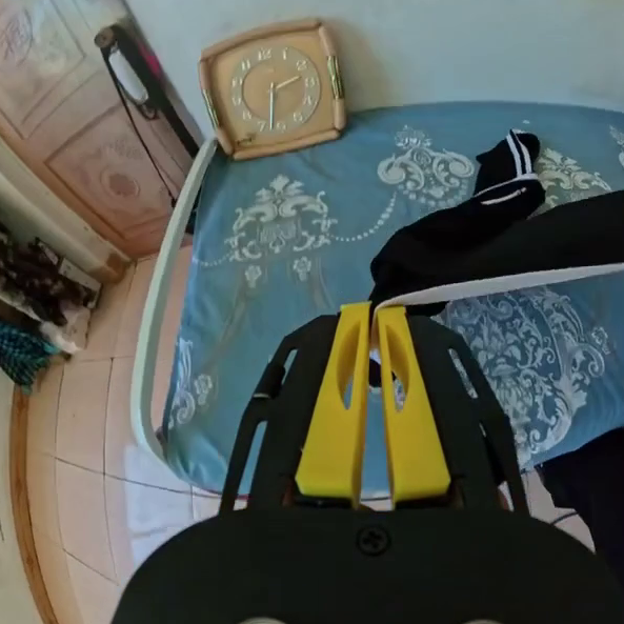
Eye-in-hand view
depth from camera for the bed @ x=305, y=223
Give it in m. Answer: 0.671 metres.
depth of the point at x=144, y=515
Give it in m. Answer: 1.114 metres.
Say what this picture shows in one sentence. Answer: A black gripper with yellow fingers is holding part of a black garment over a surface covered in blue patterned fabric.
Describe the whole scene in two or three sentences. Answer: A gripper with two yellow fingers reaches over a blue patterned cover where a black garment with white stripes is lying. A square-framed clock leans against the wall at the back. On the left there is a panelled door, a tiled floor and a pile of assorted items.
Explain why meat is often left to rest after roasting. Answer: Resting helps the meat hold on to its juices when it is cut.
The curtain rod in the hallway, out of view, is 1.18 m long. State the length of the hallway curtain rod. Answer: 1.18 m
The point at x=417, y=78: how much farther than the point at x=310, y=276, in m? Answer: 0.101 metres.
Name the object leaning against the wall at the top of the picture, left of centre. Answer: An analog clock
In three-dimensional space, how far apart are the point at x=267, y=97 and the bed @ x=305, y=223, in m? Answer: 0.435 metres.
